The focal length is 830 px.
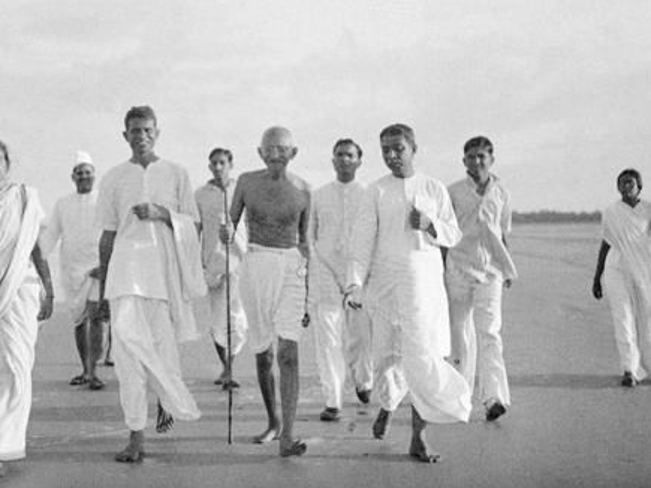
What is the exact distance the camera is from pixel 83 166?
28.5 feet

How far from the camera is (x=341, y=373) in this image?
6881mm

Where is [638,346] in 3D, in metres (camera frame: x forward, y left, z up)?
(8.40, -3.08, -1.01)

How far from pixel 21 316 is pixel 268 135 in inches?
83.2

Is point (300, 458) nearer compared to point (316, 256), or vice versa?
point (300, 458)

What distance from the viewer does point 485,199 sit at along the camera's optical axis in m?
6.82

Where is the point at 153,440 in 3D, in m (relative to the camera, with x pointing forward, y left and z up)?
(5.82, 1.21, -1.39)

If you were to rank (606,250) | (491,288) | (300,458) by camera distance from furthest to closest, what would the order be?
(606,250), (491,288), (300,458)

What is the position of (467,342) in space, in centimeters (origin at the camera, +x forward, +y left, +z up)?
(690, -116, -80)

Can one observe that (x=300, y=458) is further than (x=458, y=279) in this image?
No

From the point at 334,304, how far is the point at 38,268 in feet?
8.59

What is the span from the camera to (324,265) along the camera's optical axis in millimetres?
7443

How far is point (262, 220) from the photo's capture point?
5979 millimetres

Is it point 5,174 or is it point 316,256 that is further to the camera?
point 316,256

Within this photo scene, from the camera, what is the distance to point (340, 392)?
22.0 feet

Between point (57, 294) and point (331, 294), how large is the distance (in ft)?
37.0

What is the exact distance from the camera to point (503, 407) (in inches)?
251

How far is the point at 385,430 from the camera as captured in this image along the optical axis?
5.92 meters

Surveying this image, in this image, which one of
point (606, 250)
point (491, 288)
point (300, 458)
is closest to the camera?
point (300, 458)

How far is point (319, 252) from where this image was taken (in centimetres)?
751

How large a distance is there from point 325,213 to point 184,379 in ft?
7.57

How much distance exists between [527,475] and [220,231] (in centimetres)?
261

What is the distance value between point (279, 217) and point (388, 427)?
1.76 metres
